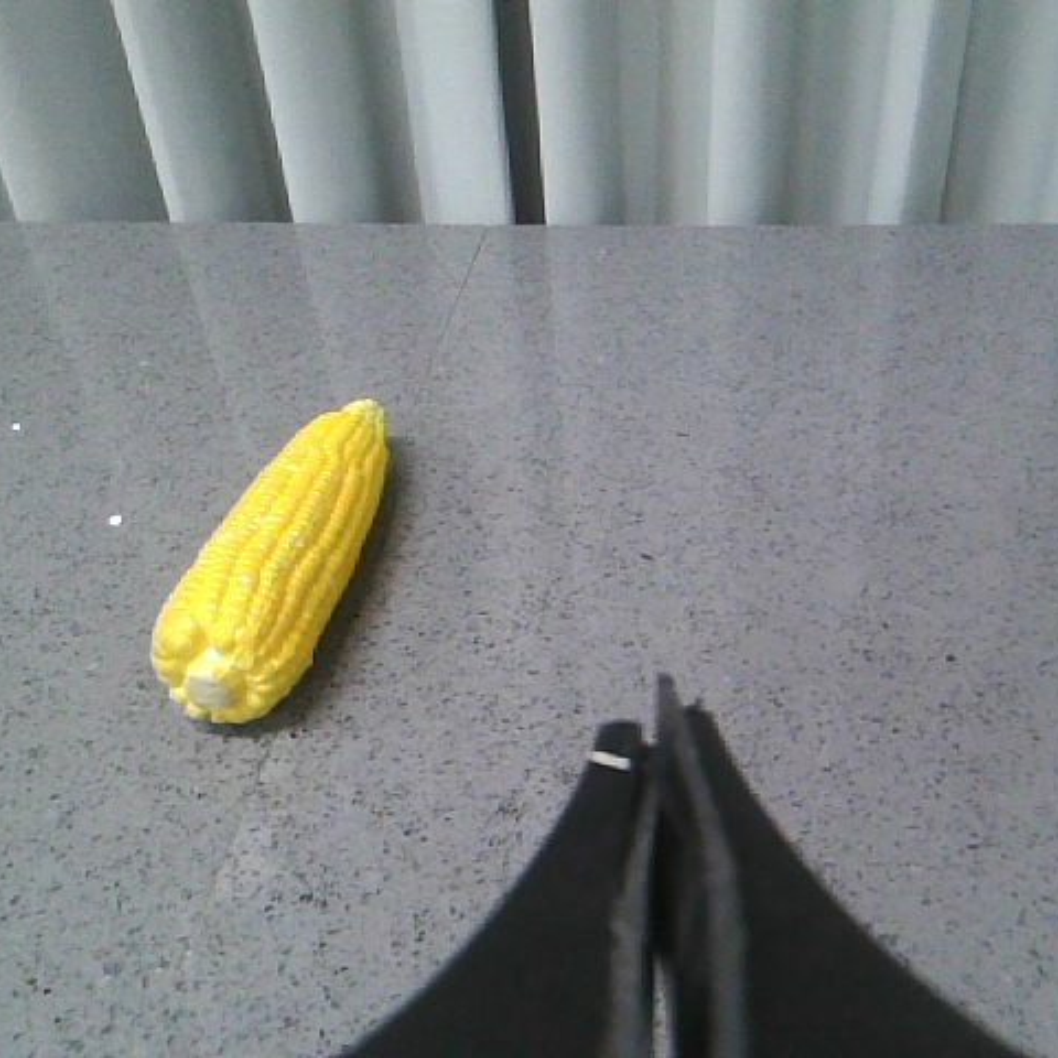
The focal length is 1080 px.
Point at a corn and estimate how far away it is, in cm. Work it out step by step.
Location: (243, 618)
Edge pixels: (224, 518), (337, 596)
Size in pixels = √((337 - 224)² + (596 - 518)²) = 137 px
Real size ≈ 4.8 cm
Depth = focal length × real size / size in pixels = 1080 × 4.8 / 137 = 37.8 cm
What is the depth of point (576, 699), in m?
0.382
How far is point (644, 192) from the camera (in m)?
0.754
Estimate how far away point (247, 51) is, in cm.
71.9
